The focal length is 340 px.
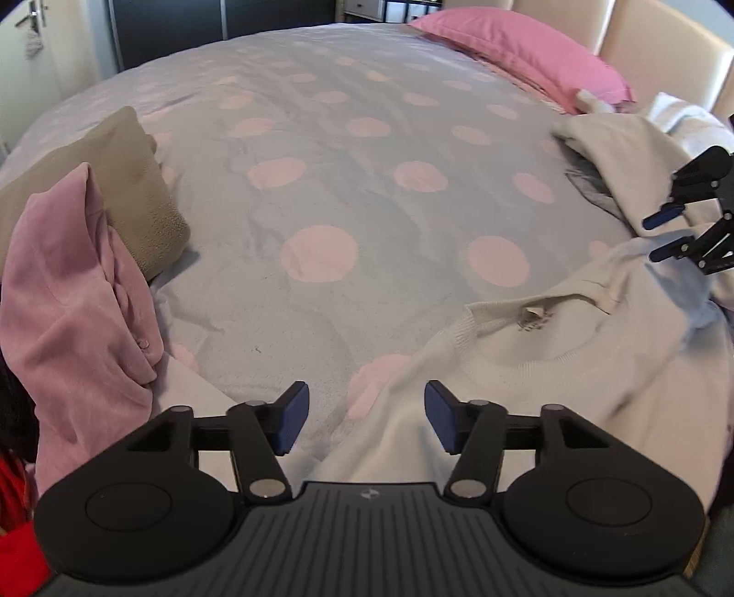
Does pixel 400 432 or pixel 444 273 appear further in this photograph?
pixel 444 273

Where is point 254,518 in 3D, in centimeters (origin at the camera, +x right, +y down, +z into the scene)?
(-2.2, 3.7, 5.2)

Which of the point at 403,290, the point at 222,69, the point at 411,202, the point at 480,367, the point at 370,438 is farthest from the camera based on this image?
the point at 222,69

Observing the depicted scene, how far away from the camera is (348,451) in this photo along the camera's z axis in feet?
0.63

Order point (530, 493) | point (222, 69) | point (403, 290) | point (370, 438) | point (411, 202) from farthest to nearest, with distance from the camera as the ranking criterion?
1. point (222, 69)
2. point (411, 202)
3. point (403, 290)
4. point (370, 438)
5. point (530, 493)

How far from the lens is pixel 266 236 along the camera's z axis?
1.040ft

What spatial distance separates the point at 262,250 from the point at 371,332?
5.15 inches

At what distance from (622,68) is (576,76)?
1.033 ft

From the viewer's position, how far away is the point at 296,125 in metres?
0.46

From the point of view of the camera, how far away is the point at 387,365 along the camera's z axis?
0.838 feet

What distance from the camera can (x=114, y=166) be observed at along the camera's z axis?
0.27 meters

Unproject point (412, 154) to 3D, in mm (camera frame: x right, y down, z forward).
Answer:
(48, -212, 435)

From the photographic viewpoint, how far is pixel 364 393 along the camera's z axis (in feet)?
0.79

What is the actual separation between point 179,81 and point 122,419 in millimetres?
814

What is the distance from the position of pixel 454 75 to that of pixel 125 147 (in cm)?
76.5

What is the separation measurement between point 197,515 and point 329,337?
8.47 inches

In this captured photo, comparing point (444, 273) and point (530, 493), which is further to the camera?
point (444, 273)

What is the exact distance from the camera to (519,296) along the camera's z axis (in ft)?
1.02

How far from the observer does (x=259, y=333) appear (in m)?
0.26

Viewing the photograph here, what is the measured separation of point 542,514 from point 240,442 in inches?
2.76

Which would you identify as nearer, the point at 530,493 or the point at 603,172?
the point at 530,493

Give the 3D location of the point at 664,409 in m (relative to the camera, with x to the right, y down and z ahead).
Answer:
(0.265, 0.090, 0.226)

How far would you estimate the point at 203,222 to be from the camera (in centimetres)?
32.2
